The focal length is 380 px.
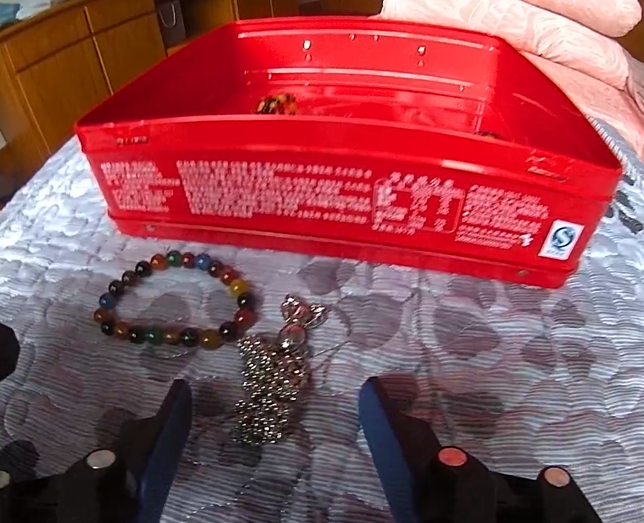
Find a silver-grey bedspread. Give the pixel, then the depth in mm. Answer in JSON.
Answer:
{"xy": [550, 423], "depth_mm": 114}

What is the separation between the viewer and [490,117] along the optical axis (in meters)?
0.296

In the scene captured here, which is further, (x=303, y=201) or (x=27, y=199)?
(x=27, y=199)

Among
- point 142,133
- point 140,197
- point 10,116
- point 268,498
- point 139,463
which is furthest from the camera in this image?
point 10,116

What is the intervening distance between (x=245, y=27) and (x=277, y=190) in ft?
0.804

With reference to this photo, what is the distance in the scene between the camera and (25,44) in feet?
2.936

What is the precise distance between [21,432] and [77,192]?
0.178m

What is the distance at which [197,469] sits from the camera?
106 millimetres

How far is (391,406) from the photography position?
9.6 cm

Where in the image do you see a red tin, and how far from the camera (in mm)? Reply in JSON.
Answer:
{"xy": [337, 190], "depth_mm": 144}

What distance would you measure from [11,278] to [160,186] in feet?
0.397

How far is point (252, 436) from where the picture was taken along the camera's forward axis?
0.378ft

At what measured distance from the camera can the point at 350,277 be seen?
164mm

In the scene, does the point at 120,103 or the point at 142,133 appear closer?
the point at 142,133

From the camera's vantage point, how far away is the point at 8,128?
1.181 metres

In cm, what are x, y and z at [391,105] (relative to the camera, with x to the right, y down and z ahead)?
(6.2, -13.3, 29.9)

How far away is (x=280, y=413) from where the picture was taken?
0.121 meters

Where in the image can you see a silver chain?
(270, 386)

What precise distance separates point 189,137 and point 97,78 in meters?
1.622

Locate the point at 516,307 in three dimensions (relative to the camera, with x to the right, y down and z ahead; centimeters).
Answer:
(8.8, 1.9, 15.1)
